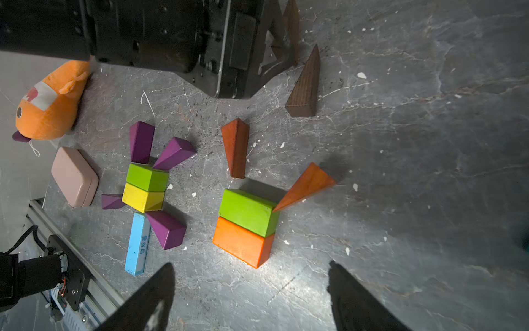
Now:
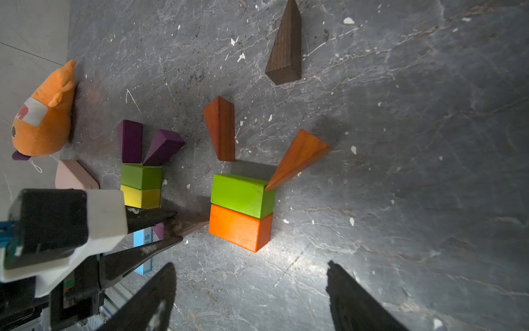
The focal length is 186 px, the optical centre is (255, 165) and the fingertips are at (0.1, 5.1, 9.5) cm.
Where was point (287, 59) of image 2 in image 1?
[306, 99]
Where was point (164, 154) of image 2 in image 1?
[175, 160]
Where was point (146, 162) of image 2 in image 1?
[157, 165]
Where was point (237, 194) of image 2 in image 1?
[244, 211]
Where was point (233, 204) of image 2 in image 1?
[240, 220]
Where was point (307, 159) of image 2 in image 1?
[316, 189]
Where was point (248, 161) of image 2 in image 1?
[257, 180]
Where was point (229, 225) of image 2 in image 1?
[233, 239]
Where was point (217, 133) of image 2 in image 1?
[233, 151]
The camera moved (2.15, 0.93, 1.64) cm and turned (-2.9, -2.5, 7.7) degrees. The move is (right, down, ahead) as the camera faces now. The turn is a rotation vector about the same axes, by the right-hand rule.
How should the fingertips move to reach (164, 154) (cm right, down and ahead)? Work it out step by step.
Same point in image 1: (175, 160)
Lens distortion: small
Without the rotation = (175, 160) rotated by (2.9, 2.5, -7.7) degrees = (184, 161)
Parallax in x = 184 − 164 = 20 px
Pixels from centre = 184 − 255 = -71 px
Depth = (focal length × move right − pixels from centre × move ahead) / parallax = (186 × 2.15 − (-71) × 1.64) / 20 = (399.9 − (-116.44)) / 20 = 516.34 / 20 = 25.8 cm
Right of the camera = (x − centre x) × depth / focal length = (164 − 255) × 25.8 / 186 = -12.6 cm
Down from the camera = (y − centre y) × depth / focal length = (154 − 165) × 25.8 / 186 = -1.5 cm
Offset = (right, down, depth) − fingertips = (-12.6, -1.5, 25.8) − (0.1, 5.1, 9.5) = (-12.7, -6.6, 16.3) cm
Between the fingers? no
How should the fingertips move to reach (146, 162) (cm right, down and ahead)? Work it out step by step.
Same point in image 1: (157, 165)
Lens distortion: small
Without the rotation = (157, 165) rotated by (2.9, 2.5, -7.7) degrees = (167, 168)
Parallax in x = 167 − 146 = 21 px
Pixels from centre = 167 − 255 = -88 px
Depth = (focal length × move right − pixels from centre × move ahead) / parallax = (186 × 2.15 − (-88) × 1.64) / 21 = (399.9 − (-144.32)) / 21 = 544.22 / 21 = 25.9 cm
Right of the camera = (x − centre x) × depth / focal length = (146 − 255) × 25.9 / 186 = -15.2 cm
Down from the camera = (y − centre y) × depth / focal length = (162 − 165) × 25.9 / 186 = -0.4 cm
Offset = (right, down, depth) − fingertips = (-15.2, -0.4, 25.9) − (0.1, 5.1, 9.5) = (-15.3, -5.5, 16.4) cm
Between the fingers? no
